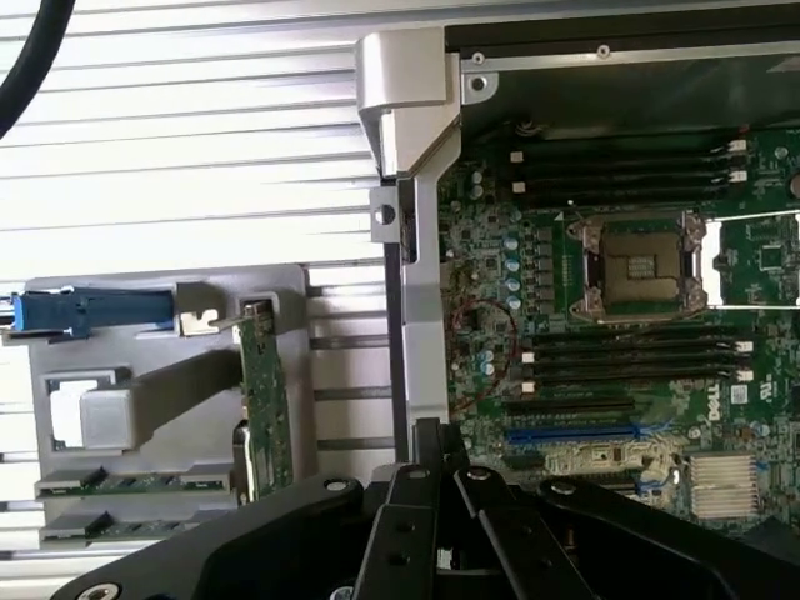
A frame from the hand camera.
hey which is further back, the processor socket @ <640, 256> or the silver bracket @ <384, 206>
the processor socket
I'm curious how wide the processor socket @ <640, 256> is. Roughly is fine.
~8 cm
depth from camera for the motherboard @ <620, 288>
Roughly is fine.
~34 cm
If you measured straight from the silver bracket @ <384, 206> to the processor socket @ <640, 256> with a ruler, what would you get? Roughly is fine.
~22 cm
